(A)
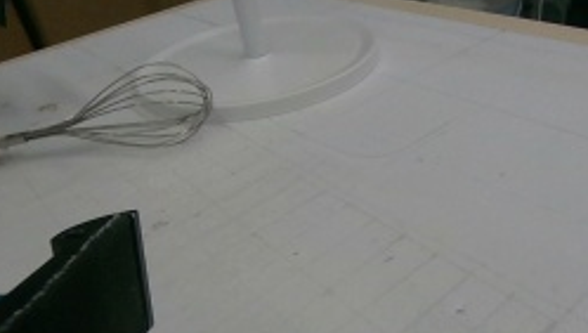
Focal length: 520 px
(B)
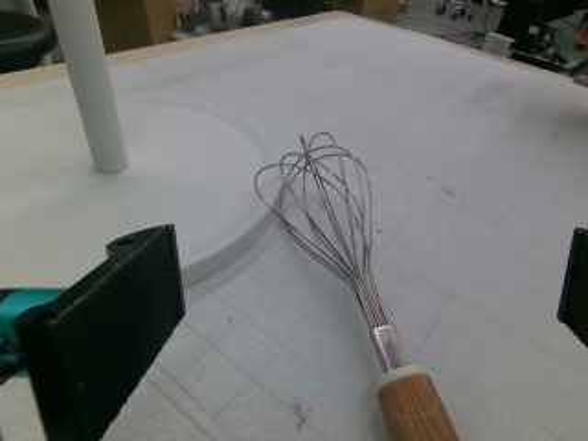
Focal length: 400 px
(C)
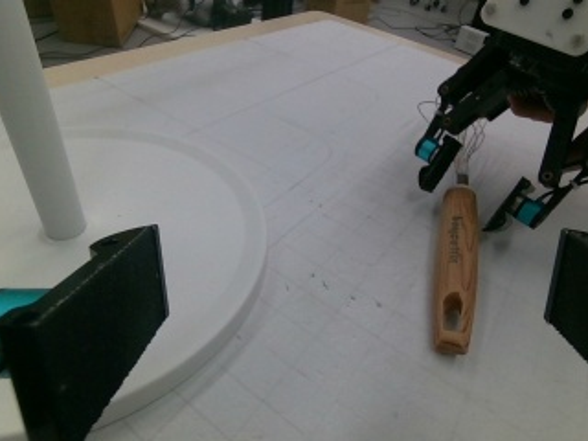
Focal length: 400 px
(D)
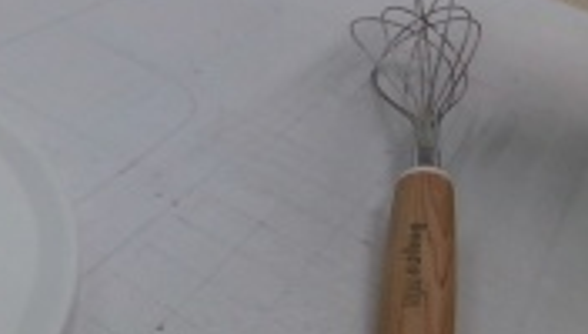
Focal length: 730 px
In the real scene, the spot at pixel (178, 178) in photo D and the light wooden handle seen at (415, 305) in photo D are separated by 10.6 centimetres, point to point.
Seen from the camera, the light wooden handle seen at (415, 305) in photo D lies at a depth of 23.1 centimetres.
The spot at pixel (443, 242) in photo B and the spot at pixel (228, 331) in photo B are 13.9 centimetres apart.
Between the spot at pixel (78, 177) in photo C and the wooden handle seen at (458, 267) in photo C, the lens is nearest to the wooden handle seen at (458, 267) in photo C.
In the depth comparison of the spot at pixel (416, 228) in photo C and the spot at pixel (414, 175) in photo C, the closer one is the spot at pixel (416, 228) in photo C.
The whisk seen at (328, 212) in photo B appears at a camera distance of 25.3 centimetres.
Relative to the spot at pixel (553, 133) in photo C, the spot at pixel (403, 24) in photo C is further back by 271.5 centimetres.
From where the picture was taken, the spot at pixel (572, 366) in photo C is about 19.4 centimetres away.
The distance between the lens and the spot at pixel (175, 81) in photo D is 34.8 centimetres.
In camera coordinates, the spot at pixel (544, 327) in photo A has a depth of 17.4 centimetres.
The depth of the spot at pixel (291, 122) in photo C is 36.2 centimetres.
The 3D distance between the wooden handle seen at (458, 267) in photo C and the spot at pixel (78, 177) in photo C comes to 22.9 centimetres.
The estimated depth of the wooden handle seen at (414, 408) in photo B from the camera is 13.5 centimetres.
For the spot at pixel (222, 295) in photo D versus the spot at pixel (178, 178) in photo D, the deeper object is the spot at pixel (178, 178) in photo D.
